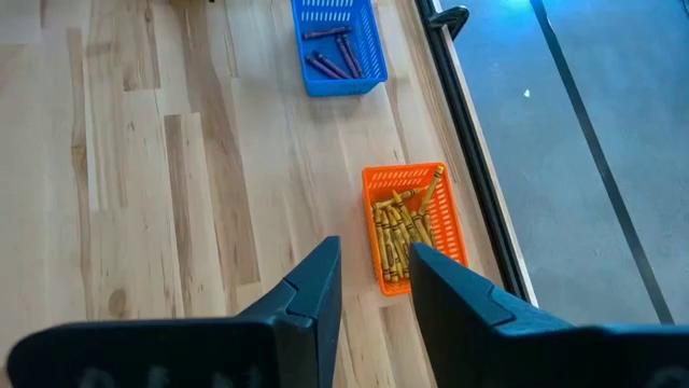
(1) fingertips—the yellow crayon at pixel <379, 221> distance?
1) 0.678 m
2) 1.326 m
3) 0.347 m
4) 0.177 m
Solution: 3
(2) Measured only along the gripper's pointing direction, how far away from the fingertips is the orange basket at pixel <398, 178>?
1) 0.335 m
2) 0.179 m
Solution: 1
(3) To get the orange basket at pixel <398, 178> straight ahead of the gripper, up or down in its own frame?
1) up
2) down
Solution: 2
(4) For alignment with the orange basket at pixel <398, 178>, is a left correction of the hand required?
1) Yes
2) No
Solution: 2
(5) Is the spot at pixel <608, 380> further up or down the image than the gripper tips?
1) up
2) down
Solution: 2
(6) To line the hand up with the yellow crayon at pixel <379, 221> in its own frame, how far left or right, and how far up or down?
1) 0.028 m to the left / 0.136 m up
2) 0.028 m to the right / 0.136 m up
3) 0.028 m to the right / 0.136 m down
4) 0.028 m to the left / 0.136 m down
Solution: 3
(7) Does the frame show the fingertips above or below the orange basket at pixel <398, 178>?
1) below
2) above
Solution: 1
